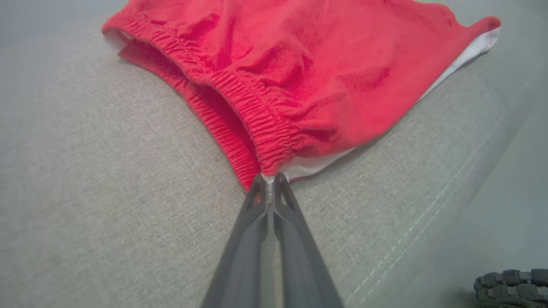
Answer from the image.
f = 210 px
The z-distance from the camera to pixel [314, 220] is 11.2 centimeters.
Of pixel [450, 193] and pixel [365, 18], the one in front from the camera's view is pixel [450, 193].
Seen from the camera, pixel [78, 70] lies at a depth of 16.8 centimeters.
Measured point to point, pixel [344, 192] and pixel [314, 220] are 2.5 centimeters apart.
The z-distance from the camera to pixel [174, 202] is 11.0 centimeters.
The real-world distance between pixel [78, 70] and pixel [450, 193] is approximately 29.3 centimeters.
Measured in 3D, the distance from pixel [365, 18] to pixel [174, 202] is 23.7 centimeters.
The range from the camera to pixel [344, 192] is 12.1 centimeters.
